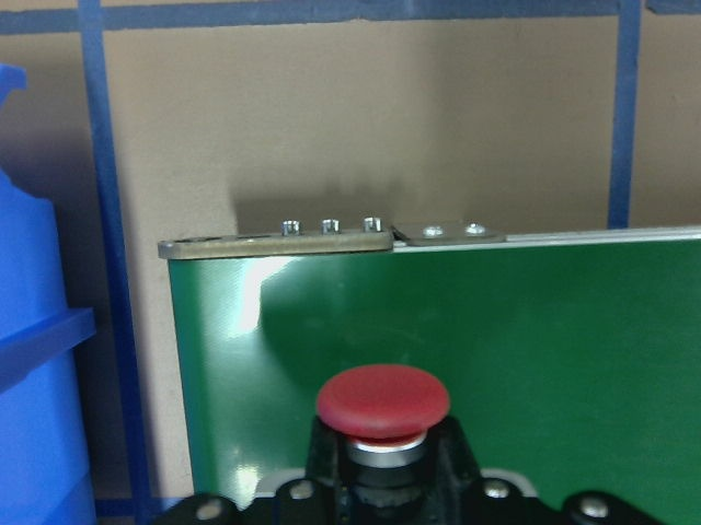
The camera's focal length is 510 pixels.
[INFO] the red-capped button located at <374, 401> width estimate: 3.6 centimetres
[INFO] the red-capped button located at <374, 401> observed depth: 13.6 centimetres
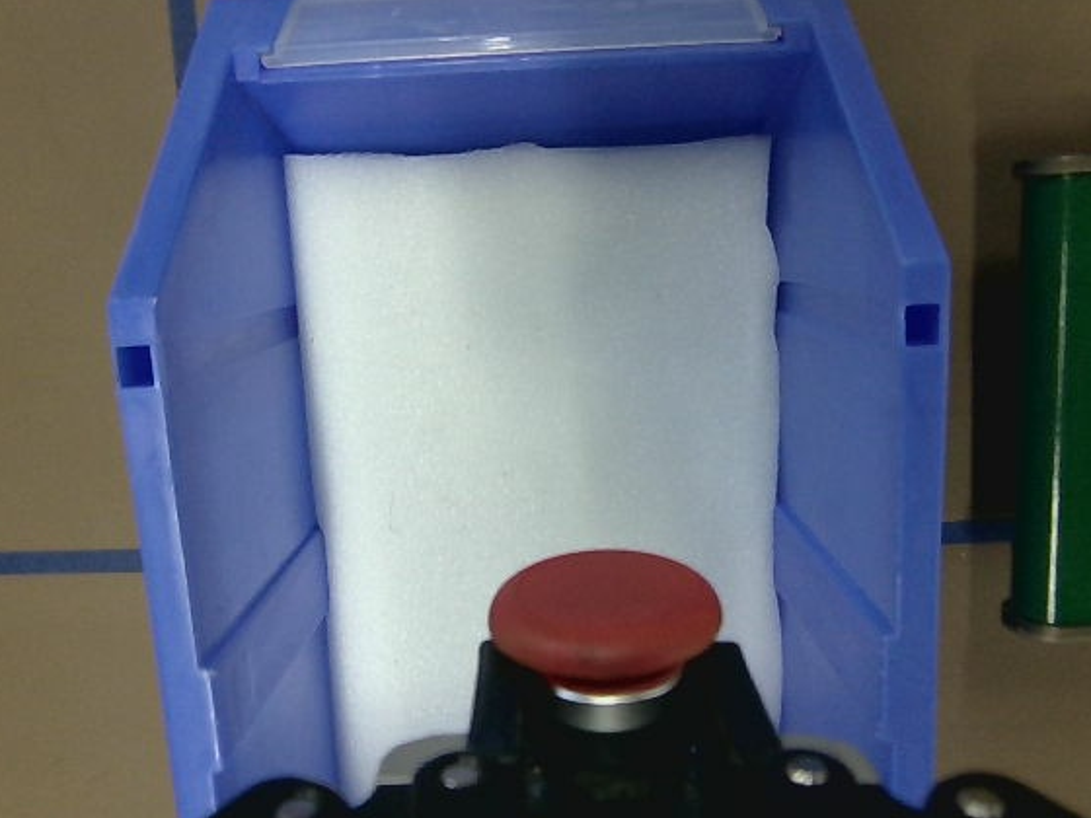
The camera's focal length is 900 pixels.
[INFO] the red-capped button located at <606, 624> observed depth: 13.7 centimetres
